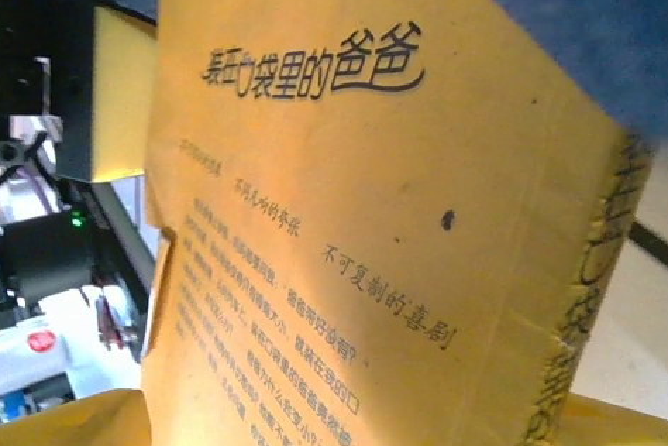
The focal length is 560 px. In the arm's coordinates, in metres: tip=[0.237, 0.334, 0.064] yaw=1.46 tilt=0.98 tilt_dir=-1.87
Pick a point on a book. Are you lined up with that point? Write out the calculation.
Book: at (378, 260)
Spot straight below the gripper: (346, 399)
Offset right in the image ≈ 0.000 m
Offset up in the image ≈ 0.025 m
Image right, in the arm's axes = (cos(yaw), sin(yaw)) = (cos(1.46), sin(1.46)) = (0.111, 0.994)
Image up, in the arm's axes = (-sin(yaw), cos(yaw)) = (-0.994, 0.111)
Move = offset right × image right + offset up × image up = 0.000 × (0.111, 0.994) + 0.025 × (-0.994, 0.111) = (-0.025, 0.003) m
Goal = tip + move = (0.237, 0.334) + (-0.025, 0.003) = (0.212, 0.337) m
Distance to move = √((-0.025)² + 0.003²) = 0.025 m
Lined up (within 0.02 m)? 0.025 ≥ 0.02, so no
